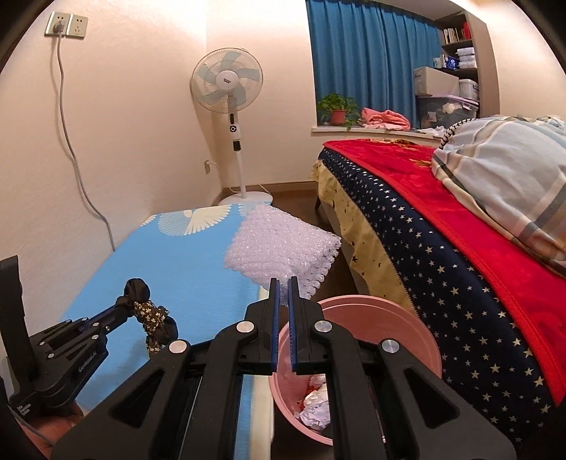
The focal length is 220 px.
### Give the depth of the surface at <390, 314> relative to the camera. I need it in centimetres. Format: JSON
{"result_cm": 32.0}

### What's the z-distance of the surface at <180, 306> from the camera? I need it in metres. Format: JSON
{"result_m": 0.346}

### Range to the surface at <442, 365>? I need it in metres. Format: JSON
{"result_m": 0.201}

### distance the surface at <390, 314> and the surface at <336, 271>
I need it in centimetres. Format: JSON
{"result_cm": 62.2}

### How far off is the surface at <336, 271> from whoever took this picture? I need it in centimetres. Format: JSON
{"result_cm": 94.0}

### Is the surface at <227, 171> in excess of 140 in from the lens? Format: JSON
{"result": false}

